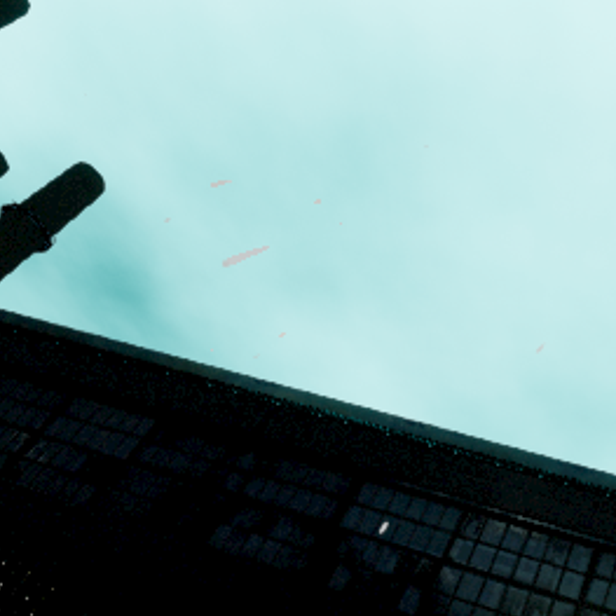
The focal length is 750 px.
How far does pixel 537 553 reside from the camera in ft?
23.1

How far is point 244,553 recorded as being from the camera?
770cm

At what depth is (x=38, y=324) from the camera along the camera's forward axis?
10745 mm

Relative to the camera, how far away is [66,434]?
950 cm

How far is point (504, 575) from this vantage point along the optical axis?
693 cm
